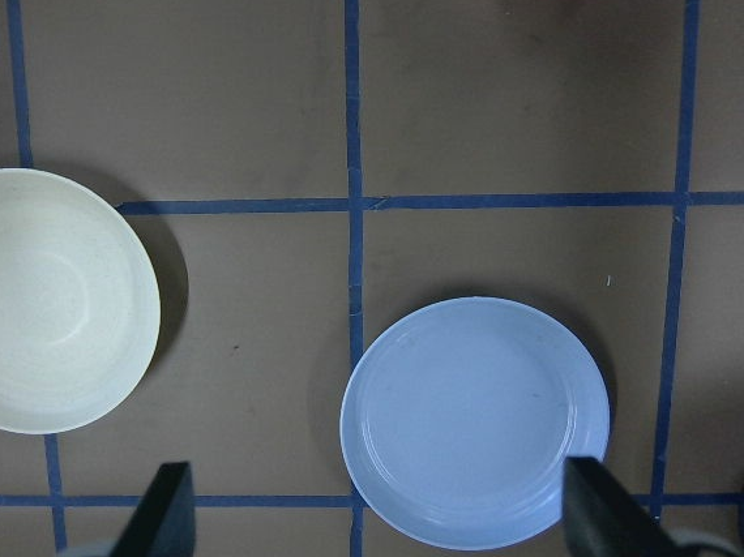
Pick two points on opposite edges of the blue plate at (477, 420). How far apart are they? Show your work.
Real span ≈ 20.3 cm
Edge pixels: (394, 529), (548, 317)
Apparent span = √((548 − 394)² + (529 − 317)²) = 262 px
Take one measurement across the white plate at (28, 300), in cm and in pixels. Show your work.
Real span ≈ 20.5 cm
Edge pixels: (35, 170), (35, 435)
Apparent span = 435 − 170 = 265 px
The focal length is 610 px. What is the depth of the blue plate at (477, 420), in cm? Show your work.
Depth = focal length × real span / apparent span = 610 × 20.3 / 262 = 47.3 cm
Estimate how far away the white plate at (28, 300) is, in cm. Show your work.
Depth = focal length × real span / apparent span = 610 × 20.5 / 265 = 47.2 cm
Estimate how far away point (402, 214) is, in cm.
45.6
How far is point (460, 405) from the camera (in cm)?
47.4
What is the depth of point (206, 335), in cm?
47.5
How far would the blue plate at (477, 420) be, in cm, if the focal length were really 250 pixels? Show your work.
Depth = focal length × real span / apparent span = 250 × 20.3 / 262 = 19.4 cm
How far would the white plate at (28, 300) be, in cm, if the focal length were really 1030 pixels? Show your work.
Depth = focal length × real span / apparent span = 1030 × 20.5 / 265 = 79.7 cm
